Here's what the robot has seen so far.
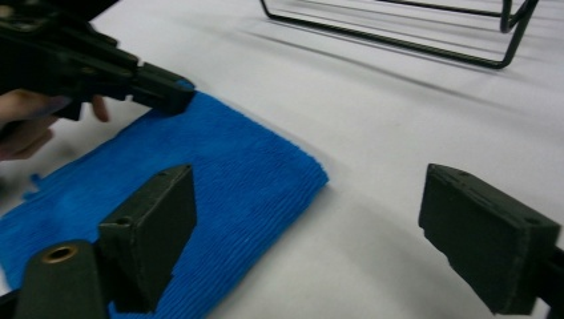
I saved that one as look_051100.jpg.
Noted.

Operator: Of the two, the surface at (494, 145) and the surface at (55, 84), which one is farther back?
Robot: surface at (55, 84)
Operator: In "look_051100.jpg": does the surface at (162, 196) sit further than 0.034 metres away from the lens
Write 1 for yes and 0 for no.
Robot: 1
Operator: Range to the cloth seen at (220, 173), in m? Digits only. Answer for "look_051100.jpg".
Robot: 0.170
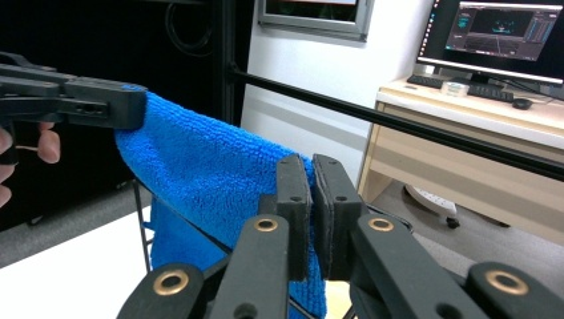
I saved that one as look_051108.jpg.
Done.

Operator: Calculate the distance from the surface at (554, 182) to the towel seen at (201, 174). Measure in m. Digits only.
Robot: 1.326
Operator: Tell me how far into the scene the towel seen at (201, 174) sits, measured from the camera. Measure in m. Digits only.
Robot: 0.158
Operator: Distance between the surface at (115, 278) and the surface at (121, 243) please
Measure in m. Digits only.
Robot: 0.076
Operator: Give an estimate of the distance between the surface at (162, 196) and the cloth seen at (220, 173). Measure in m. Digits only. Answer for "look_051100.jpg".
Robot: 0.095
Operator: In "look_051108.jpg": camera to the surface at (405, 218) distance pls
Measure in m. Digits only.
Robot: 1.650
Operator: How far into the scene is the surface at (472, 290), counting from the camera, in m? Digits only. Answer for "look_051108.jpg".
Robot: 0.055
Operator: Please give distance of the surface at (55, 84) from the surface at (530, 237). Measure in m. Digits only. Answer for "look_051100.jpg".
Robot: 0.227
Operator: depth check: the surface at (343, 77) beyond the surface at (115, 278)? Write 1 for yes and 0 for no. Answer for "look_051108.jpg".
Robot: 1
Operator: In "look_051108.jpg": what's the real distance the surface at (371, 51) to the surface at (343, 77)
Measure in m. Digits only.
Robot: 0.171
